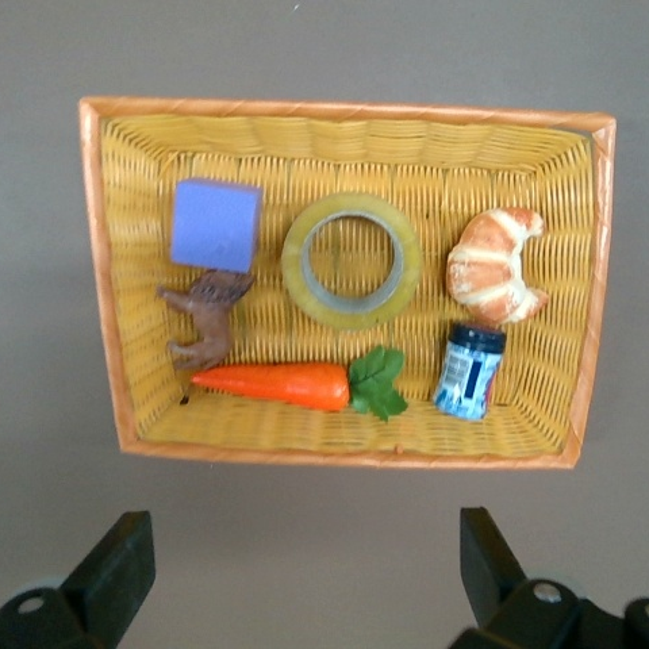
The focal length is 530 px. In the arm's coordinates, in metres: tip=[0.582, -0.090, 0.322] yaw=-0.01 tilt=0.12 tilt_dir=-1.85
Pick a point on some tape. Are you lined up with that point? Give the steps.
Tape: at (341, 311)
Spot straight below the gripper: (336, 323)
Error right in the picture: about 0.005 m
Error up in the picture: about 0.010 m
Picture right, in the arm's axes = (cos(yaw), sin(yaw)) = (cos(-0.01), sin(-0.01)) = (1.000, -0.010)
Picture up, in the arm's axes = (-sin(yaw), cos(yaw)) = (0.010, 1.000)
Move = error right * picture right + error up * picture up = 0.005 * (1.000, -0.010) + 0.010 * (0.010, 1.000) = (0.005, 0.010) m
New position = tip + move = (0.582, -0.090) + (0.005, 0.010) = (0.587, -0.080) m
Length of the move = sqrt(0.005^2 + 0.010^2) = 0.011 m
Lined up (within 0.02 m)? 0.011 < 0.02, so yes
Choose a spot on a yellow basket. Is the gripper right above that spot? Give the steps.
Yellow basket: at (445, 162)
Spot straight below the gripper: (336, 323)
Error right in the picture: about 0.092 m
Error up in the picture: about 0.129 m
Picture right, in the arm's axes = (cos(yaw), sin(yaw)) = (cos(-0.01), sin(-0.01)) = (1.000, -0.010)
Picture up, in the arm's axes = (-sin(yaw), cos(yaw)) = (0.010, 1.000)
Move = error right * picture right + error up * picture up = 0.092 * (1.000, -0.010) + 0.129 * (0.010, 1.000) = (0.093, 0.128) m
New position = tip + move = (0.582, -0.090) + (0.093, 0.128) = (0.675, 0.038) m
Length of the move = sqrt(0.093^2 + 0.128^2) = 0.158 m
Lined up (within 0.02 m)? 0.158 >= 0.02, so no
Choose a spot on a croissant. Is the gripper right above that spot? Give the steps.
Croissant: at (484, 269)
Spot straight below the gripper: (336, 323)
Error right in the picture: about 0.120 m
Error up in the picture: about 0.044 m
Picture right, in the arm's axes = (cos(yaw), sin(yaw)) = (cos(-0.01), sin(-0.01)) = (1.000, -0.010)
Picture up, in the arm's axes = (-sin(yaw), cos(yaw)) = (0.010, 1.000)
Move = error right * picture right + error up * picture up = 0.120 * (1.000, -0.010) + 0.044 * (0.010, 1.000) = (0.120, 0.043) m
New position = tip + move = (0.582, -0.090) + (0.120, 0.043) = (0.702, -0.047) m
Length of the move = sqrt(0.120^2 + 0.043^2) = 0.127 m
Lined up (within 0.02 m)? 0.127 >= 0.02, so no
